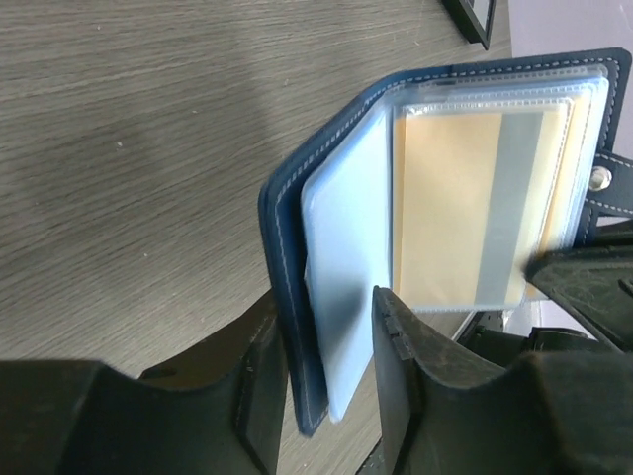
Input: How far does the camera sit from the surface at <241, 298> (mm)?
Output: 258
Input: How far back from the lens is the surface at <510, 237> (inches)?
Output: 6.1
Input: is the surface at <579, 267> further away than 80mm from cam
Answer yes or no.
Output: Yes
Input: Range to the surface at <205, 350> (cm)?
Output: 8.8
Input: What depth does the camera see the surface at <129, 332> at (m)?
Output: 0.208
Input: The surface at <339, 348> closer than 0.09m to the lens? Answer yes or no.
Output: No
